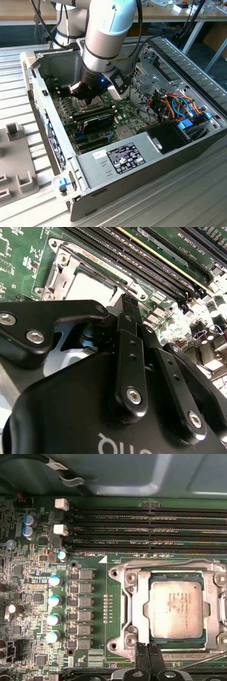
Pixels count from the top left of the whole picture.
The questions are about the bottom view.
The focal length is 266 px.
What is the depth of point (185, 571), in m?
0.209
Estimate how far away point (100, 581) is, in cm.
20.9
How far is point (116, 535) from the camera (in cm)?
21.2
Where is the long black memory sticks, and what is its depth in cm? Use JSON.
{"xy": [155, 525], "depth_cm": 21.4}
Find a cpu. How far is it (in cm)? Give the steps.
Pixel: (175, 609)
Edge pixels: (144, 609), (202, 609)
Span in the image = 202 - 144 = 58 px
Physical span ≈ 4.4 cm
Depth = focal length · physical span / span in the image = 266 · 4.4 / 58 = 20.2 cm
